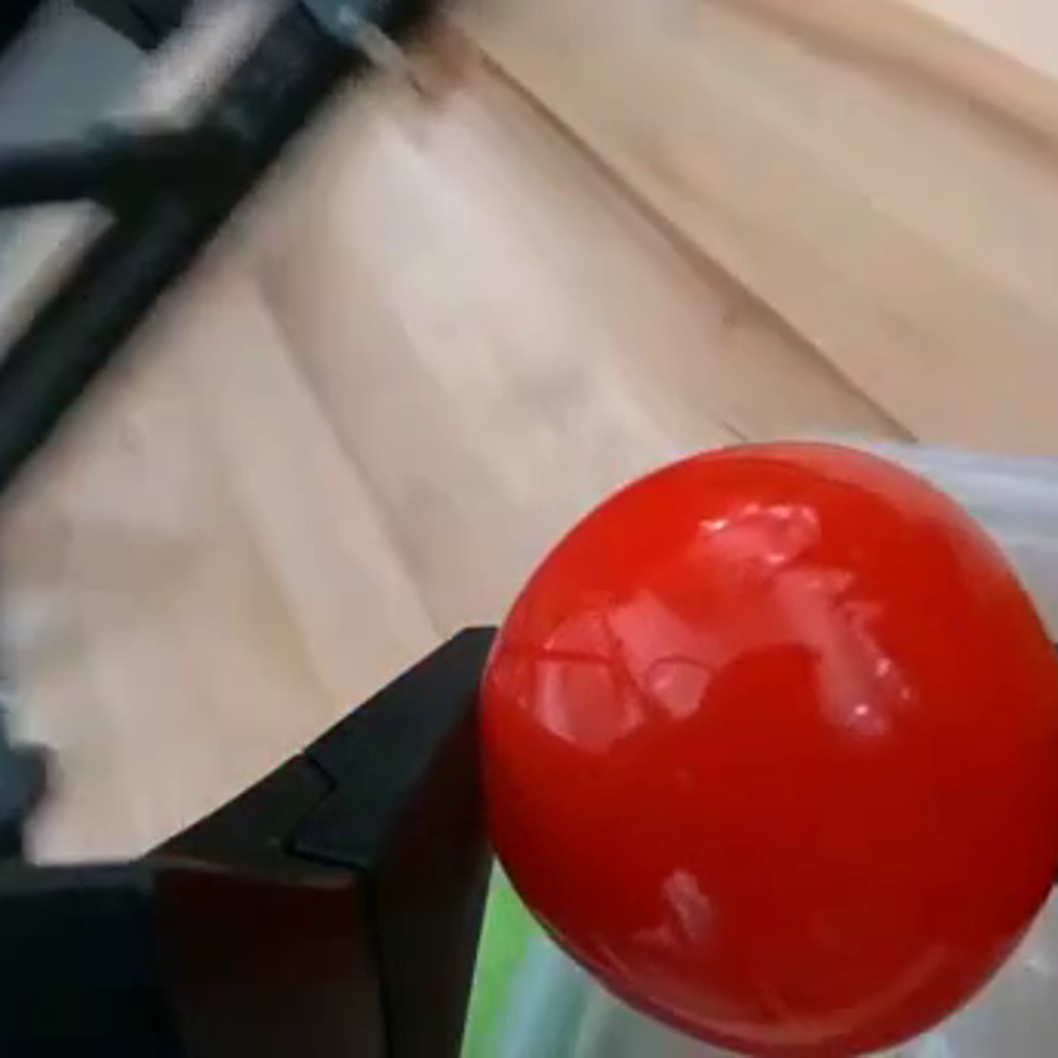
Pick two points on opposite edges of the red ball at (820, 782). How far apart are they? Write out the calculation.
Actual span: about 5.2 cm
Edges: (558, 546), (1010, 953)
Apparent span = sqrt((1010 - 558)^2 + (953 - 546)^2) = 608 px
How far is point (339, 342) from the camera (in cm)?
39.0
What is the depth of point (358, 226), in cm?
41.0
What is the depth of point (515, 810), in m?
0.08
